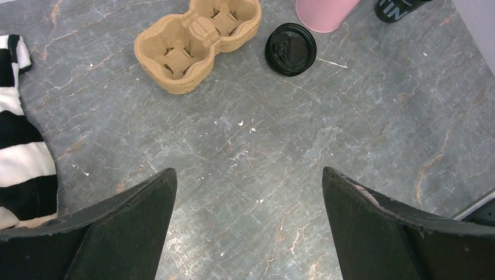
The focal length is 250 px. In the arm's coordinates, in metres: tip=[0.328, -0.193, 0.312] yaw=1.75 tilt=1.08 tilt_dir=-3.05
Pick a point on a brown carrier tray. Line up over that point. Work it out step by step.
Brown carrier tray: at (153, 53)
Where the gripper would land: (221, 184)
Gap right in the image ≈ -0.116 m
Gap up in the image ≈ 0.206 m
Image right, in the arm's axes = (cos(yaw), sin(yaw)) = (cos(1.75), sin(1.75)) = (-0.178, 0.984)
Image up, in the arm's axes = (-sin(yaw), cos(yaw)) = (-0.984, -0.178)
Move = gap right * image right + gap up * image up = -0.116 * (-0.178, 0.984) + 0.206 * (-0.984, -0.178) = (-0.182, -0.151) m
New position = tip + move = (0.328, -0.193) + (-0.182, -0.151) = (0.146, -0.344) m
Distance to move = sqrt((-0.182)^2 + (-0.151)^2) = 0.236 m
Lined up before moving (within 0.02 m)? 0.236 >= 0.02, so no
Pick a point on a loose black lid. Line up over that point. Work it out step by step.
Loose black lid: at (291, 49)
Where the gripper would land: (221, 184)
Gap right in the image ≈ 0.123 m
Gap up in the image ≈ 0.247 m
Image right, in the arm's axes = (cos(yaw), sin(yaw)) = (cos(1.75), sin(1.75)) = (-0.178, 0.984)
Image up, in the arm's axes = (-sin(yaw), cos(yaw)) = (-0.984, -0.178)
Move = gap right * image right + gap up * image up = 0.123 * (-0.178, 0.984) + 0.247 * (-0.984, -0.178) = (-0.265, 0.077) m
New position = tip + move = (0.328, -0.193) + (-0.265, 0.077) = (0.063, -0.116) m
Distance to move = sqrt((-0.265)^2 + 0.077^2) = 0.276 m
Lined up before moving (within 0.02 m)? 0.276 >= 0.02, so no
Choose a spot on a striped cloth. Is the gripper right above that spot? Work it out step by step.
Striped cloth: at (20, 151)
Where the gripper would land: (221, 184)
Gap right in the image ≈ -0.290 m
Gap up in the image ≈ 0.044 m
Image right, in the arm's axes = (cos(yaw), sin(yaw)) = (cos(1.75), sin(1.75)) = (-0.178, 0.984)
Image up, in the arm's axes = (-sin(yaw), cos(yaw)) = (-0.984, -0.178)
Move = gap right * image right + gap up * image up = -0.290 * (-0.178, 0.984) + 0.044 * (-0.984, -0.178) = (0.008, -0.293) m
New position = tip + move = (0.328, -0.193) + (0.008, -0.293) = (0.336, -0.486) m
Distance to move = sqrt(0.008^2 + (-0.293)^2) = 0.293 m
Lined up (within 0.02 m)? 0.293 >= 0.02, so no
